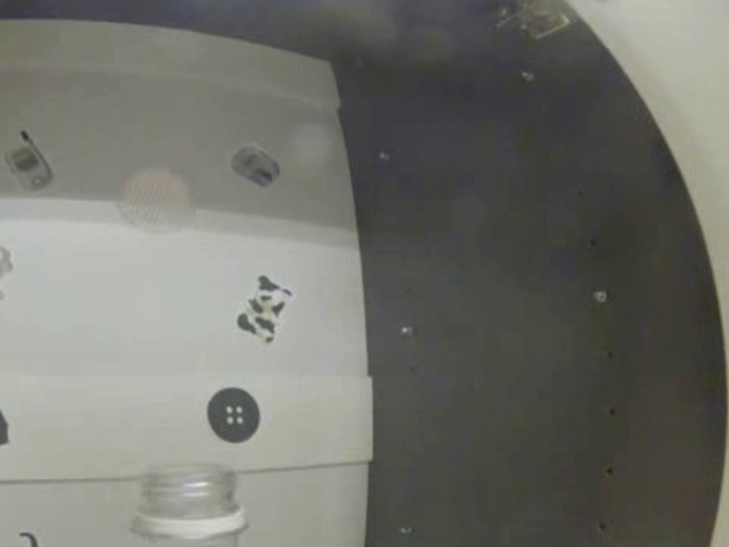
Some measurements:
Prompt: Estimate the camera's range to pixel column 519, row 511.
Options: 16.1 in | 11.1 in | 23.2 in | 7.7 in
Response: 11.1 in

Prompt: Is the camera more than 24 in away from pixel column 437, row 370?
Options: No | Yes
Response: No

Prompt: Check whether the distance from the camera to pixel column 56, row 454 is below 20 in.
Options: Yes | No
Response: Yes

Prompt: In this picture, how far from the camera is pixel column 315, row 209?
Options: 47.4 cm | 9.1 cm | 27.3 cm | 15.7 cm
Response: 47.4 cm

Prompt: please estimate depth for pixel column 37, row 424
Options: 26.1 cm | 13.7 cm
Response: 26.1 cm

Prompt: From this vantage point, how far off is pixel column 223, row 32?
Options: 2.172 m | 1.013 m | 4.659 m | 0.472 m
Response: 0.472 m

